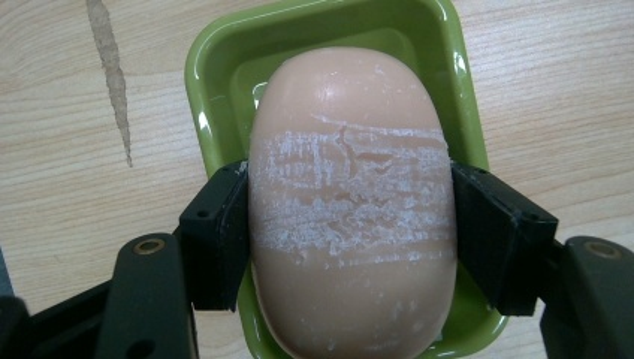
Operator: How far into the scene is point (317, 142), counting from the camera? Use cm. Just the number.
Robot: 7.6
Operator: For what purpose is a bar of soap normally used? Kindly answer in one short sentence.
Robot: It is normally used with water for washing the hands or body.
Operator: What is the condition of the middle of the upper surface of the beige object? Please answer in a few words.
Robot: Cracked, with whitish residue
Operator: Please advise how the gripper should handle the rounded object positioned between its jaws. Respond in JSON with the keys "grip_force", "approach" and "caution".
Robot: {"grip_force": "gentle but firm", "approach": "close the jaws evenly on its two long sides and lift straight up", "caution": "the smooth surface may slip, particularly if wet, and excessive pressure may mark it"}
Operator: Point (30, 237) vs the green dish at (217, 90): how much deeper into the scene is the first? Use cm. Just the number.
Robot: 3.4
